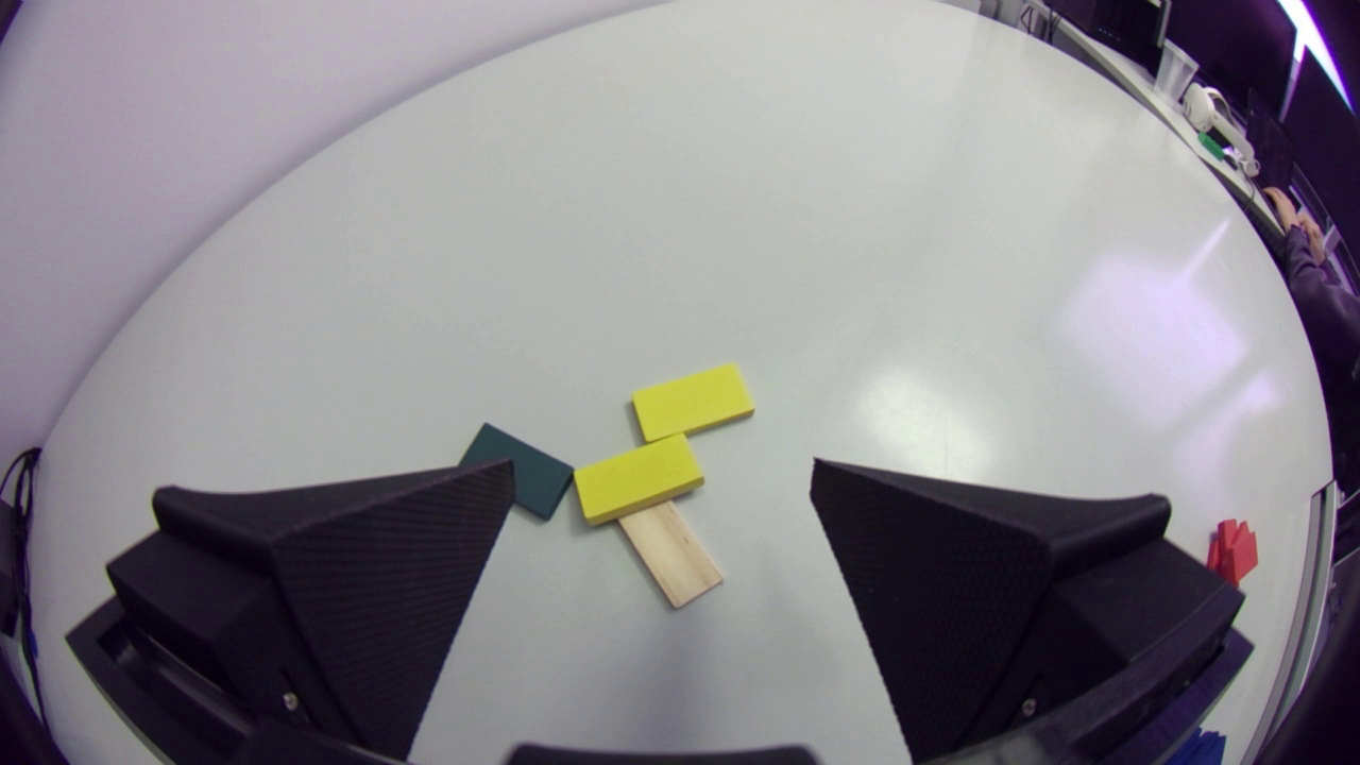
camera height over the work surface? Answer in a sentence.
The camera is at 16.7 cm.
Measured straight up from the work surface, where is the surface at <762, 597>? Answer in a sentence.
Its height is 0.0 cm.
